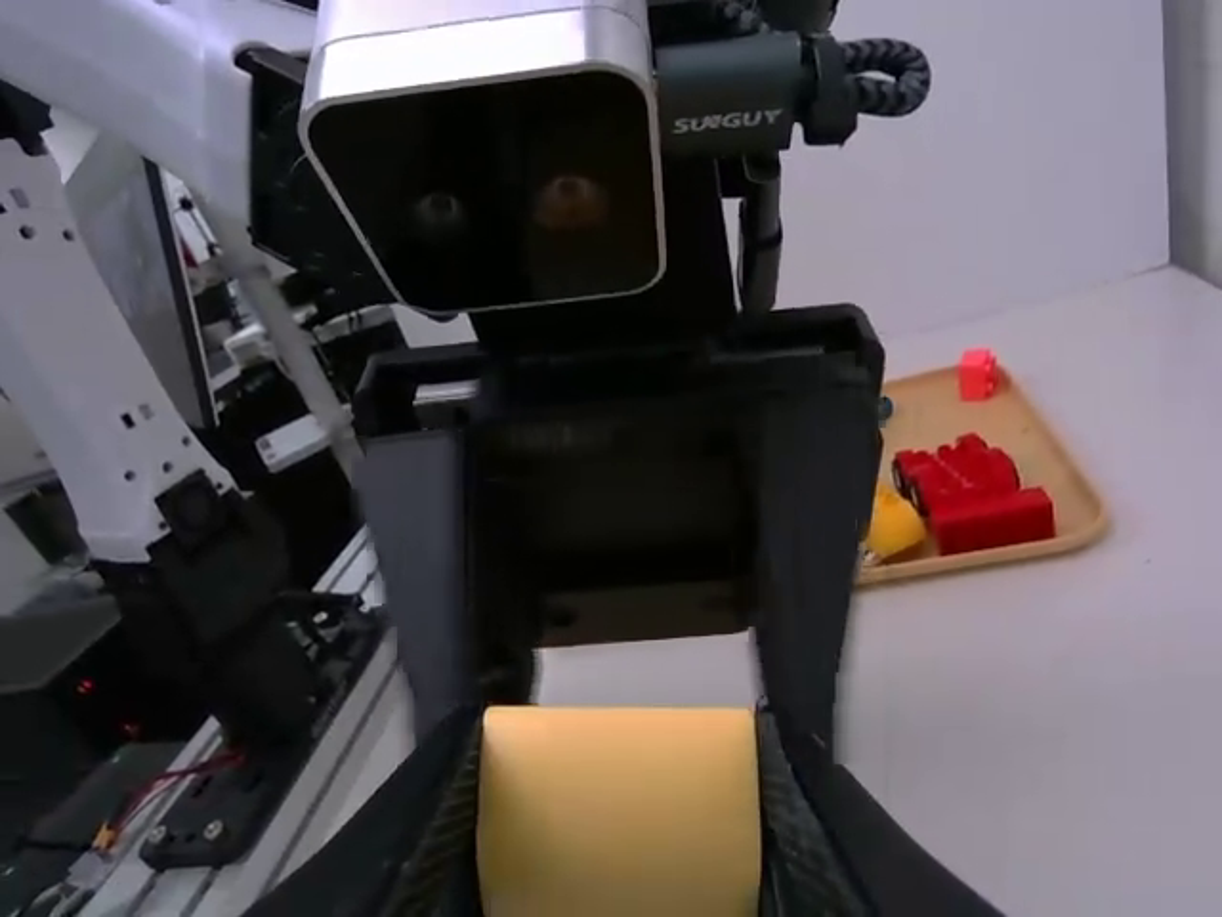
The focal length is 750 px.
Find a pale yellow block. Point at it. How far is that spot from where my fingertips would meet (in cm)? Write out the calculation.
Where the fingertips would meet: pixel (618, 742), depth ≈ 9.5 cm
Pale yellow block: pixel (617, 812), depth ≈ 8.2 cm
Ahead = object depth - fingertip depth = 8.2 - 9.5 = -1.3 cm
Right of the fingertips ≈ 0.0 cm
Down from the fingertips ≈ 0.3 cm
Distance = √(ahead² + right² + down²) = √((-1.3)² + 0.0² + 0.3²) = 1.3 cm
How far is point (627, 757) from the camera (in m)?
0.084
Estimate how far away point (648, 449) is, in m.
0.137
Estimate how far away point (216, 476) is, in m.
0.419
